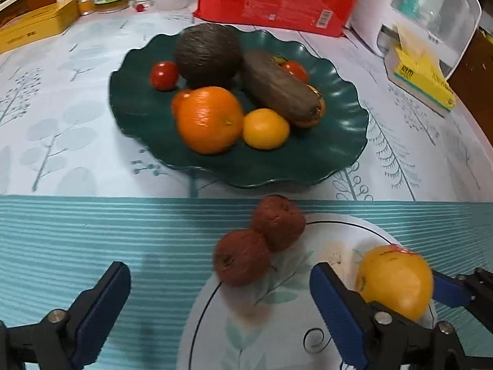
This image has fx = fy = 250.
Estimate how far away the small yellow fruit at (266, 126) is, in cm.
18.3
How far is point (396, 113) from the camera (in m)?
0.258
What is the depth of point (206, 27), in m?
0.175
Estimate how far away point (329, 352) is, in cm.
12.1
